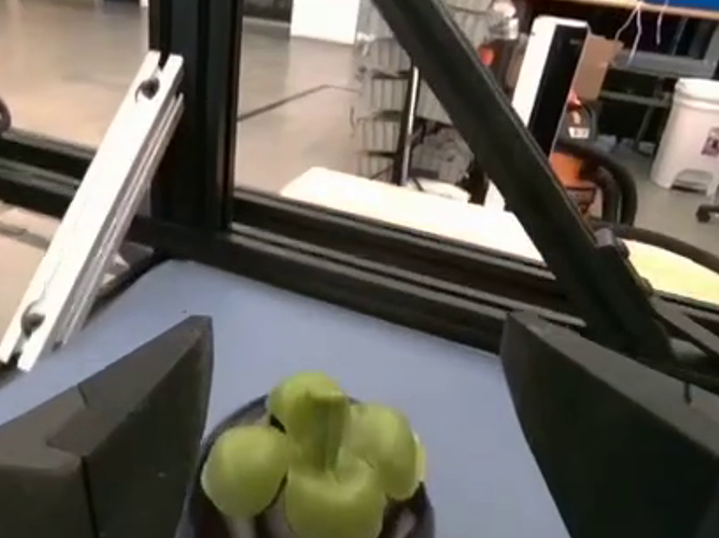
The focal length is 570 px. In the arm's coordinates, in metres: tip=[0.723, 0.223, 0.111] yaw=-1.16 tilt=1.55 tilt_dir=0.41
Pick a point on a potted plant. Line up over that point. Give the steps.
Potted plant: at (308, 487)
Where the gripper would land: (347, 418)
Offset right in the picture ≈ -0.007 m
Offset up in the picture ≈ -0.013 m
Picture right, in the arm's axes = (cos(yaw), sin(yaw)) = (cos(-1.16), sin(-1.16)) = (0.399, -0.917)
Picture up, in the arm's axes = (-sin(yaw), cos(yaw)) = (0.917, 0.399)
Move = offset right * picture right + offset up * picture up = -0.007 * (0.399, -0.917) + (-0.013) * (0.917, 0.399) = (-0.015, 0.001) m
Target = tip + move = (0.723, 0.223) + (-0.015, 0.001) = (0.708, 0.224) m
Length of the move = sqrt((-0.015)^2 + 0.001^2) = 0.015 m
Lined up to begin with (within 0.02 m)? 0.015 < 0.02, so yes
